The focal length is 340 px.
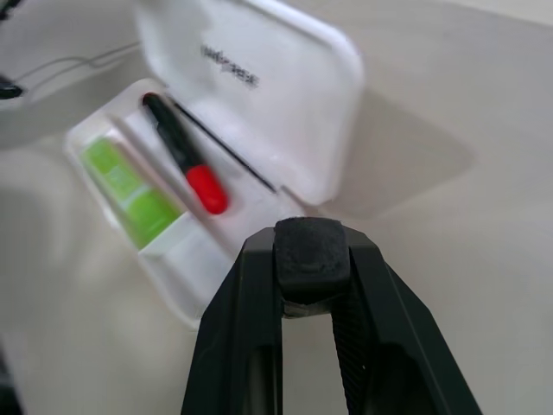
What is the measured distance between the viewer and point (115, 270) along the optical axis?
20.2 centimetres

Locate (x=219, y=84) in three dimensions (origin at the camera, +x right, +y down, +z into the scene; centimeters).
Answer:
(-3.1, -7.5, 20.7)

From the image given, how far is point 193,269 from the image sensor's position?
0.627ft

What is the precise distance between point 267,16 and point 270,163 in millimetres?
80

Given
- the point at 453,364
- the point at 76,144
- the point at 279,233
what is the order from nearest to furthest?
the point at 453,364 < the point at 279,233 < the point at 76,144

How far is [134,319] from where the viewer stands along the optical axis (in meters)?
0.19

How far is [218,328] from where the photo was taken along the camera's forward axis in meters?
0.06

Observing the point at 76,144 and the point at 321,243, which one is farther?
the point at 76,144

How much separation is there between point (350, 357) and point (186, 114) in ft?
0.68

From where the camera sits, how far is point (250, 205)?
7.90 inches

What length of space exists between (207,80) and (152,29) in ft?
0.20

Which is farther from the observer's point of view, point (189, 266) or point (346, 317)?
point (189, 266)

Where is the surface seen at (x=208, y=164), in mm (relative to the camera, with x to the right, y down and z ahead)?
(-41, -27, 221)

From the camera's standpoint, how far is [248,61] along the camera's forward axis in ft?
0.57

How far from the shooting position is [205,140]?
22.9 centimetres

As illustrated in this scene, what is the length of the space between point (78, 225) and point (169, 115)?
0.10m

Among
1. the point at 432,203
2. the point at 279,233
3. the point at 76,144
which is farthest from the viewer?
the point at 76,144

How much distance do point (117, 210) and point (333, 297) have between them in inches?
6.77

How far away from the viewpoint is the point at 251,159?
0.685 feet

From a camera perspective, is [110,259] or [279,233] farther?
[110,259]

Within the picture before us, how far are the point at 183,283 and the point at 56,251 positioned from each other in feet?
0.32

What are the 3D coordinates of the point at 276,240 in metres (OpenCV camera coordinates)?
(0.001, 0.008, 0.078)

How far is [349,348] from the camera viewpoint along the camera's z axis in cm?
7.0
